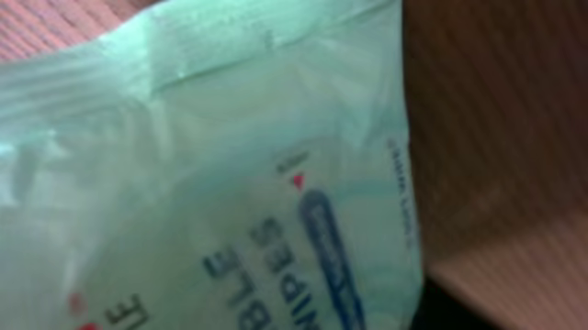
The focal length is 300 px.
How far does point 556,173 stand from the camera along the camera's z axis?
8.5 cm

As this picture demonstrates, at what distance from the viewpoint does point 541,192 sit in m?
0.088

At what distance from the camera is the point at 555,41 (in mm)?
67

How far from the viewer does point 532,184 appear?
0.087 metres

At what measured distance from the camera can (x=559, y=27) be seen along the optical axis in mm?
66

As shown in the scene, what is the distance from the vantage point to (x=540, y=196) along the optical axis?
89 millimetres
